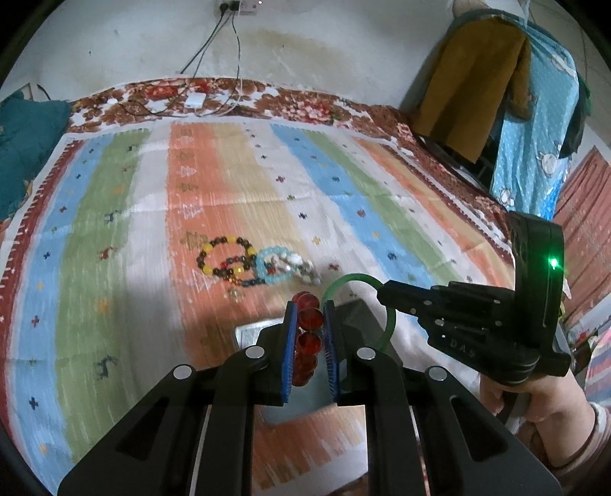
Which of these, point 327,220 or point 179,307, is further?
point 327,220

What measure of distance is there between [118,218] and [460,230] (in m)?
0.849

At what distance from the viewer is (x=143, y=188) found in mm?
344

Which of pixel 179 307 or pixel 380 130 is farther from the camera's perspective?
pixel 380 130

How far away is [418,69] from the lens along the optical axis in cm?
101.0

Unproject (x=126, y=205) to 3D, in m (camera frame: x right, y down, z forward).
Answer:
(-0.313, -0.080, 0.306)

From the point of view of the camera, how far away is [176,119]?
0.548 metres

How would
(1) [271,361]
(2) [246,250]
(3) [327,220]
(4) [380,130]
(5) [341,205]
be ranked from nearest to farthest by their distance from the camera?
(1) [271,361] → (2) [246,250] → (3) [327,220] → (5) [341,205] → (4) [380,130]

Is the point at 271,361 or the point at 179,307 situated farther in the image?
the point at 179,307

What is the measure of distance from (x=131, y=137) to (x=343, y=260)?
2.044 ft

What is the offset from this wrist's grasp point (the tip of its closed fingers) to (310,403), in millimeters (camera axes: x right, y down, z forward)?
(1, 126, 83)

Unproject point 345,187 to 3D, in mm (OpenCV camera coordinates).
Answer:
(86, -153, 541)

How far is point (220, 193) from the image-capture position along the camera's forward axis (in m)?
0.400

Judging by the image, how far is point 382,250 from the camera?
1.426 feet

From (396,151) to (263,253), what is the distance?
0.922 metres

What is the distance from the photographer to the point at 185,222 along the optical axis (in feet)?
1.081

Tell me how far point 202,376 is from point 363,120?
1202mm

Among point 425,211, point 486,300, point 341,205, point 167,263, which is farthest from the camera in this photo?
point 425,211

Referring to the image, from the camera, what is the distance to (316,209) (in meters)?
0.448

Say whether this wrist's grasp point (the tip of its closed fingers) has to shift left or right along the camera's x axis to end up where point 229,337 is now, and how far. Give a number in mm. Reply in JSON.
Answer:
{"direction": "left", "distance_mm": 89}

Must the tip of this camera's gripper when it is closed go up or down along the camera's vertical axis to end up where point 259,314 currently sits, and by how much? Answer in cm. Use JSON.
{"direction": "down", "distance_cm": 4.1}

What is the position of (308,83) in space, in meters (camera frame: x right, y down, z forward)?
(-0.003, -0.829, 0.941)

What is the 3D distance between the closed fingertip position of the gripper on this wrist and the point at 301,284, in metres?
0.193

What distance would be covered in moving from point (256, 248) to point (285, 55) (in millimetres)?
986

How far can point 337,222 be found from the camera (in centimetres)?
43.9

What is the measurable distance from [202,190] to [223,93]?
25.48 inches

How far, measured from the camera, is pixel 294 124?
0.760 m
